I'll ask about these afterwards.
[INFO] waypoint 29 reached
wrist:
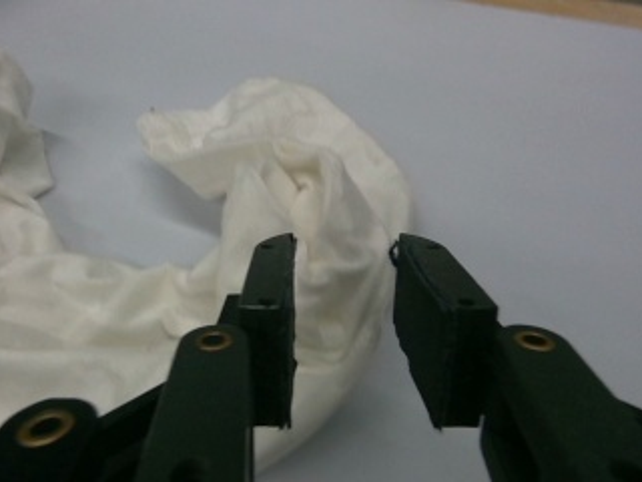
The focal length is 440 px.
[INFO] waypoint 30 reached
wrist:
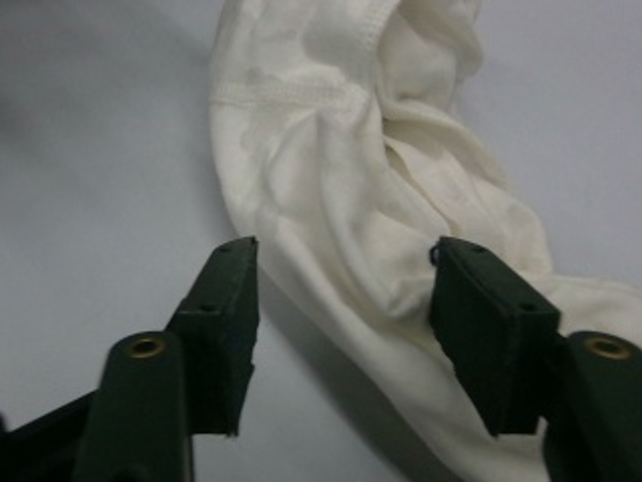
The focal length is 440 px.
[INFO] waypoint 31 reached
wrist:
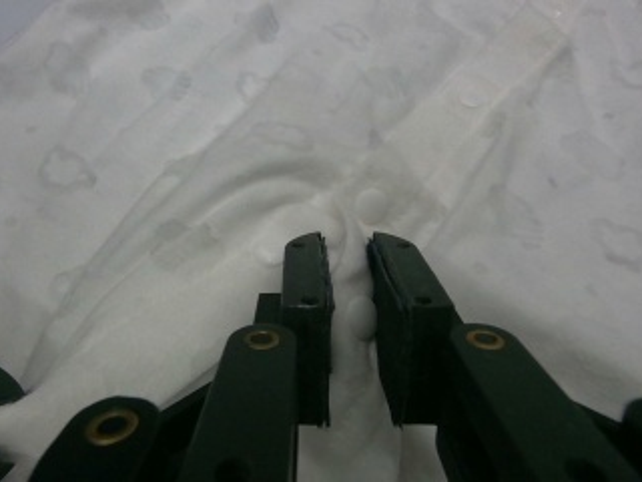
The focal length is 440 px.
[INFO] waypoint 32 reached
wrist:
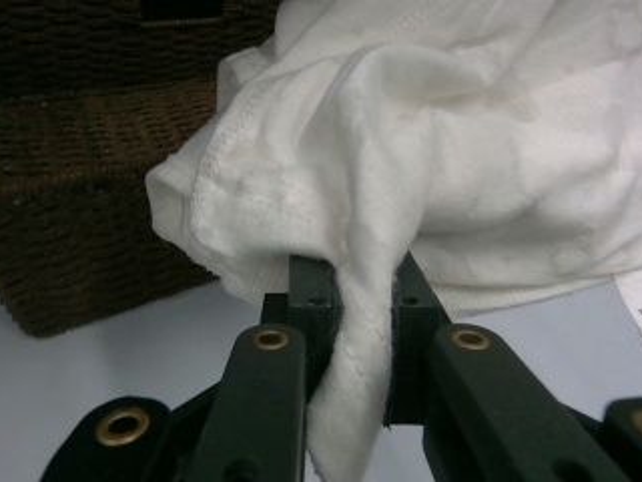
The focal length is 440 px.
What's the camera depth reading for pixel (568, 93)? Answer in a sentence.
The z-distance from the camera to pixel (568, 93) is 10.8 cm.

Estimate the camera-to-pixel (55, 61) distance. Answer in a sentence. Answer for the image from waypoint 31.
The depth of pixel (55, 61) is 14.4 cm.

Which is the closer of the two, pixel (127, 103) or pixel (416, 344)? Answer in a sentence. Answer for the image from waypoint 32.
Comparing pixel (127, 103) and pixel (416, 344), the smaller distance from the camera belongs to pixel (416, 344).

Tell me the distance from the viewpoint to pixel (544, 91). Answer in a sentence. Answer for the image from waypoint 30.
Pixel (544, 91) sits 20.8 cm from the camera.

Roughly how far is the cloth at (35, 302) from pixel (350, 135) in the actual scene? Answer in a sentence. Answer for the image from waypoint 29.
Pixel (350, 135) lies at a distance from the cloth at (35, 302) of about 14.3 cm.

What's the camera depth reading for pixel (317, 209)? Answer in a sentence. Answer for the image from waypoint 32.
From the lens, pixel (317, 209) is about 9.2 cm away.

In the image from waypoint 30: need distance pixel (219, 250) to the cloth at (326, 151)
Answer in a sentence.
The actual distance between pixel (219, 250) and the cloth at (326, 151) is close to 3.4 cm.

